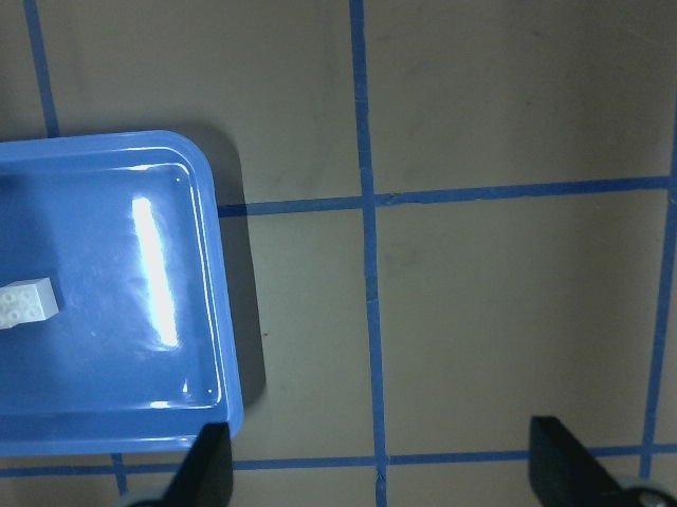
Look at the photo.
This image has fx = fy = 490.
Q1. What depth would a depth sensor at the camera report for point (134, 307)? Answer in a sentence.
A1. The depth of point (134, 307) is 42.1cm.

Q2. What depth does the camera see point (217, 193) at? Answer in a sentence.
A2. The distance from the camera to point (217, 193) comes out to 39.5cm.

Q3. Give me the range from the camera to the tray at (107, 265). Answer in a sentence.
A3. Measured from the camera, the tray at (107, 265) is 41.3cm away.

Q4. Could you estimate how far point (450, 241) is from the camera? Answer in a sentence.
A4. The photo places point (450, 241) at a depth of 39.8cm.

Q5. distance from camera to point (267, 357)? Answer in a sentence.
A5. The distance from the camera to point (267, 357) comes out to 43.0cm.

